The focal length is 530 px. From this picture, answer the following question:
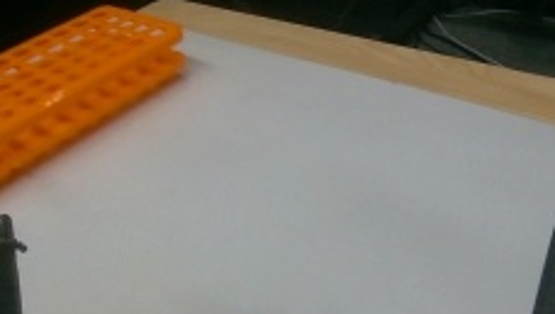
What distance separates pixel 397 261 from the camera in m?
0.303

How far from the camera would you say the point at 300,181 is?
367 mm

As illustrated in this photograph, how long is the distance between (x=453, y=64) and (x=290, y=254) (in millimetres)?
286

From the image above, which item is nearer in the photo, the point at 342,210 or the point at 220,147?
the point at 342,210

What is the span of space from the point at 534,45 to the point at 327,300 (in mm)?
1747

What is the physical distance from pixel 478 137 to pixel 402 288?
0.149 meters

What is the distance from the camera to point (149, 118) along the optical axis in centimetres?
45.1

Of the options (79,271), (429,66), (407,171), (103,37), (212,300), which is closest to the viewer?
(212,300)

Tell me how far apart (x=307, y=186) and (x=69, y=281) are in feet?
0.546

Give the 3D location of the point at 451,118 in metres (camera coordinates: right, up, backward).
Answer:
(0.126, 0.027, -0.408)

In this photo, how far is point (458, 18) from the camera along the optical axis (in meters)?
1.989

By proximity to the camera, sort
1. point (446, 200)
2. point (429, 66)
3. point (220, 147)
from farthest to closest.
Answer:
1. point (429, 66)
2. point (220, 147)
3. point (446, 200)

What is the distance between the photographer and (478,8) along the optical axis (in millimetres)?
2032

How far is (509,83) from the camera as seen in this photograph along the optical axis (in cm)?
47.6

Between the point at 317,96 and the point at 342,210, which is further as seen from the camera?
the point at 317,96

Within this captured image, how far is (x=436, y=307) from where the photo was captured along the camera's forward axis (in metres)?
0.276

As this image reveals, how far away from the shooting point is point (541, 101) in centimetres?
45.2

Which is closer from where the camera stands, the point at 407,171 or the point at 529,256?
the point at 529,256

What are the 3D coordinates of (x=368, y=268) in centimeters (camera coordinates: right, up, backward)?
(5.1, -6.3, -30.0)

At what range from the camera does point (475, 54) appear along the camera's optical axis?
178.6 centimetres

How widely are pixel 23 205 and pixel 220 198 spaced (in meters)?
0.148

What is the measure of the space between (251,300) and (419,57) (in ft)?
1.084

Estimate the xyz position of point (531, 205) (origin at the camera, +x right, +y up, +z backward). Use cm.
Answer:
(15.0, -3.0, -33.0)
